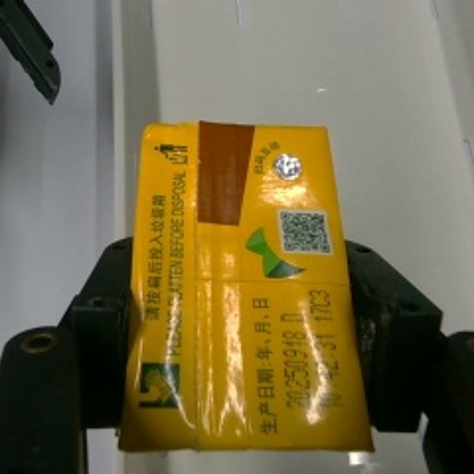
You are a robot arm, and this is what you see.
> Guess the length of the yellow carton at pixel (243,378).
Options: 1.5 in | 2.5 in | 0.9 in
2.5 in
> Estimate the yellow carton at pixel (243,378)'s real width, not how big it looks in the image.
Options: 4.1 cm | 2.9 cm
4.1 cm
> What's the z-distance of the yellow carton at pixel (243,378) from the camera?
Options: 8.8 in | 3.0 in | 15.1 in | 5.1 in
3.0 in
